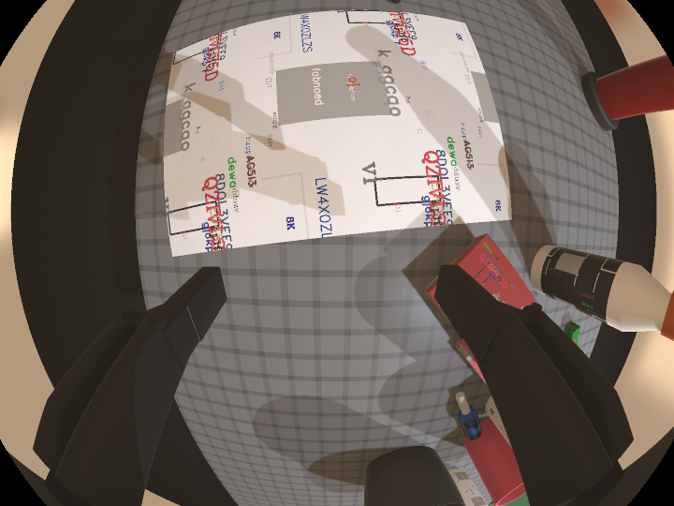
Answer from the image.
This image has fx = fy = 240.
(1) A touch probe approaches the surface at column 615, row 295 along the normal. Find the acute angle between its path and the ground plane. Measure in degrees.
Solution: About 0°
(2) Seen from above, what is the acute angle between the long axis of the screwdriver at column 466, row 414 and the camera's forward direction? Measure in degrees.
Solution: About 25°
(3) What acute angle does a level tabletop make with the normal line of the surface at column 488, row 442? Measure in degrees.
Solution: About 0°
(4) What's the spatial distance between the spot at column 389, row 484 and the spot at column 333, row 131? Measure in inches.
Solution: About 13.2 inches
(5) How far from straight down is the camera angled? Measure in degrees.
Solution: About 9°
